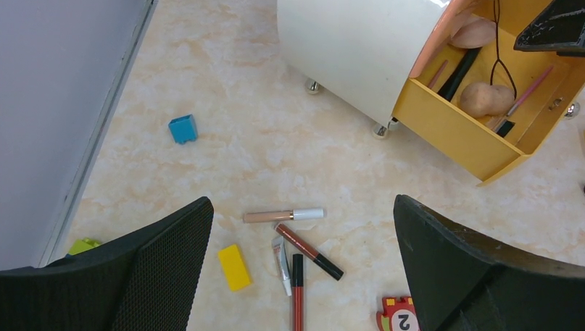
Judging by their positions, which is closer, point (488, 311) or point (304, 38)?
point (488, 311)

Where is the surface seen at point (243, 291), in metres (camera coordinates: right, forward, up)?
(-0.060, 0.386, -0.154)

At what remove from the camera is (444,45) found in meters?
0.303

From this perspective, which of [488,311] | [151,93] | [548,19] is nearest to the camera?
[488,311]

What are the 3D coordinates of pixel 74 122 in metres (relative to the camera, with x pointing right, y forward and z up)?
(-0.344, 0.501, 0.068)

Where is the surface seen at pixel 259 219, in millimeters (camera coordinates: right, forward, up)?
(-42, 413, -70)

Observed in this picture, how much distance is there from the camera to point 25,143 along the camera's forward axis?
16.66 inches

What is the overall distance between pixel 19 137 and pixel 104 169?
103 millimetres

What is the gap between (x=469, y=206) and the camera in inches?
16.16

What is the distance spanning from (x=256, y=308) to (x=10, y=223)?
33.8 cm

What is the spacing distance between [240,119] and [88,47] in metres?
0.282

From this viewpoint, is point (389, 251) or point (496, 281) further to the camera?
point (389, 251)

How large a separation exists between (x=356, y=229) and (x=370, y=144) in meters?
0.126

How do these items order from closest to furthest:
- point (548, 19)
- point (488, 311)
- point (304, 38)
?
point (488, 311) < point (548, 19) < point (304, 38)

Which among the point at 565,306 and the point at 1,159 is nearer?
the point at 565,306

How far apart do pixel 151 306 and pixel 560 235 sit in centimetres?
49.2

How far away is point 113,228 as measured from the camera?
42.4cm

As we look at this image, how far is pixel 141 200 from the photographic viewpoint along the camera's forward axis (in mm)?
438

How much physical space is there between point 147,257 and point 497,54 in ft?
1.451

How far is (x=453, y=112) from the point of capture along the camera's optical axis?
278mm

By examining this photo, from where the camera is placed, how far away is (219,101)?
0.494 m

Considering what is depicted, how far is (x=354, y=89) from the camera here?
0.350 meters

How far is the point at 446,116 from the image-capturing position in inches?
11.32
